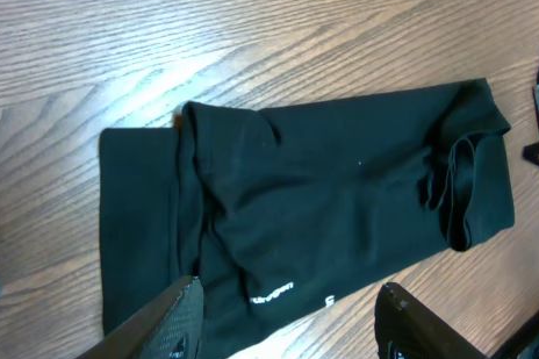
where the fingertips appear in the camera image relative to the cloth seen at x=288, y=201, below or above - below
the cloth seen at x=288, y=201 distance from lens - 35.3 cm
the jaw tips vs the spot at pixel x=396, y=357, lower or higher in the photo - higher
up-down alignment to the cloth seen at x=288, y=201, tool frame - 11.6 cm down
